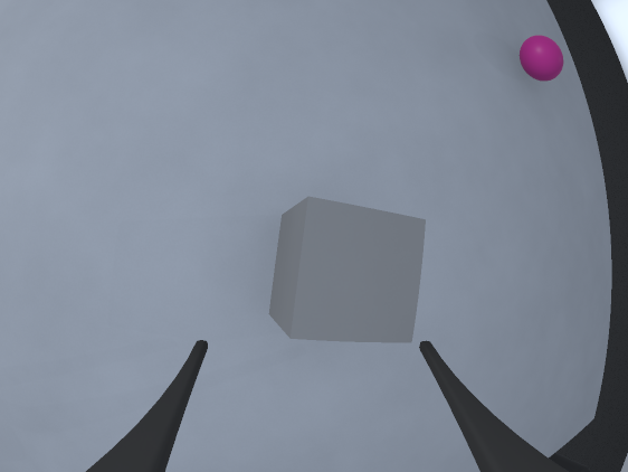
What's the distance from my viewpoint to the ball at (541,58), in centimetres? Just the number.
18.0
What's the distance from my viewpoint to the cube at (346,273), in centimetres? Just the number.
10.2
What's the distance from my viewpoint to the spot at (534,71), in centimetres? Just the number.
19.2
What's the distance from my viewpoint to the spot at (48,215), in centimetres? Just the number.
11.2
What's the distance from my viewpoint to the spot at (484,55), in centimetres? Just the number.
19.5
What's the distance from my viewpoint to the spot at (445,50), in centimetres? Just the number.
18.2
